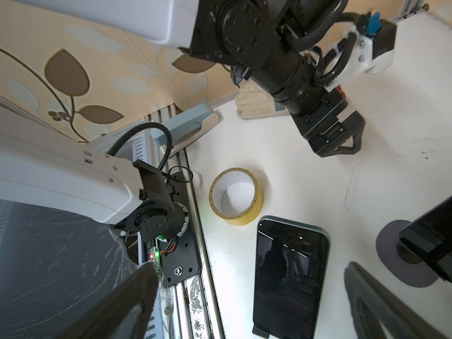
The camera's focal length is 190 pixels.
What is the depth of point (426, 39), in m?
0.45
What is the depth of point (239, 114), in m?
0.45
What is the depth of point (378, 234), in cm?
30.0
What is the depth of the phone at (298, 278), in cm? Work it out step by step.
Actual size ~ 7.2 cm
Edge pixels: (255, 276), (323, 280)
Apparent size = sqrt((323 - 255)**2 + (280 - 276)**2) = 68 px
Distance = focal length * actual size / apparent size = 190 * 7.2 / 68 = 20.1 cm
